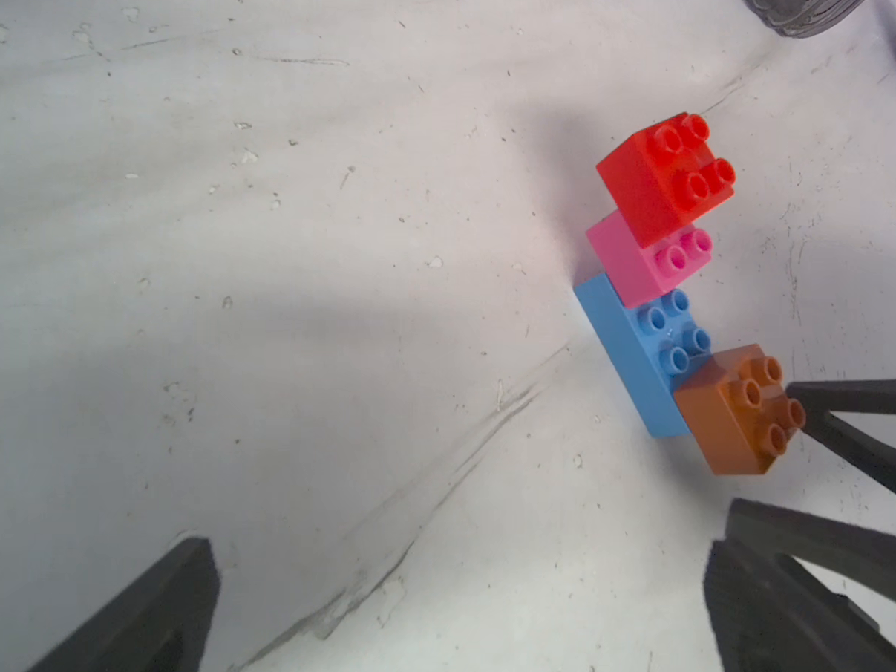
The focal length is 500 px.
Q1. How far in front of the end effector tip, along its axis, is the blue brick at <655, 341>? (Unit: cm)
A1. The blue brick at <655, 341> is 9.4 centimetres ahead.

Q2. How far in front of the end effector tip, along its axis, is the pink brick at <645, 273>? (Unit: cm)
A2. The pink brick at <645, 273> is 9.1 centimetres ahead.

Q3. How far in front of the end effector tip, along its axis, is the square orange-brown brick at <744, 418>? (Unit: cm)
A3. The square orange-brown brick at <744, 418> is 6.7 centimetres ahead.

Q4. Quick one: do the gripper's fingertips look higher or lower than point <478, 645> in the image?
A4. In the image, the gripper's fingertips appear higher than point <478, 645>.

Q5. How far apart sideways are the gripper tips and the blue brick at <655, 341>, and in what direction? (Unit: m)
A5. 0.070 metres to the right to line up with the blue brick at <655, 341>.

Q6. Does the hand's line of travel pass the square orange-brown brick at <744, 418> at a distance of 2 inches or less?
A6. no

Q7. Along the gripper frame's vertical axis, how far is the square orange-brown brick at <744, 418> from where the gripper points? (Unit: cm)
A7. In the tool frame, the vertical correction needed to align with the square orange-brown brick at <744, 418> is 2.4 centimetres down.

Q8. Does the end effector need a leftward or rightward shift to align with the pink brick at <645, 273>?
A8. Right for the pink brick at <645, 273>.

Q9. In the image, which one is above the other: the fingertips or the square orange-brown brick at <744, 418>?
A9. The square orange-brown brick at <744, 418> appears above the fingertips in the image.

